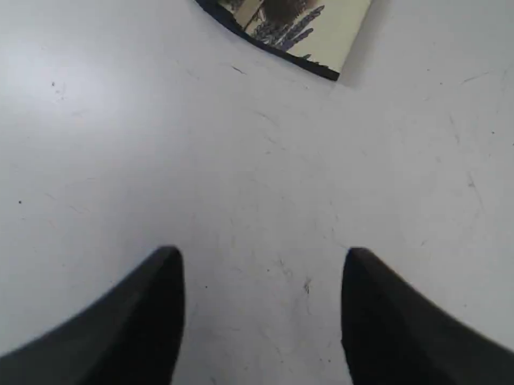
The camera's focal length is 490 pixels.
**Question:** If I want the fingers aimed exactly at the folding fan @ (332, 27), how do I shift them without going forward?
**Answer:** 0.039 meters right; 0.050 meters up

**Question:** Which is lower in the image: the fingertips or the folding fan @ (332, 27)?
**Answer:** The fingertips

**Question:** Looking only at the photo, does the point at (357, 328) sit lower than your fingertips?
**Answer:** Yes

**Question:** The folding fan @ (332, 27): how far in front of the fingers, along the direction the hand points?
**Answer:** Roughly 0.174 meters

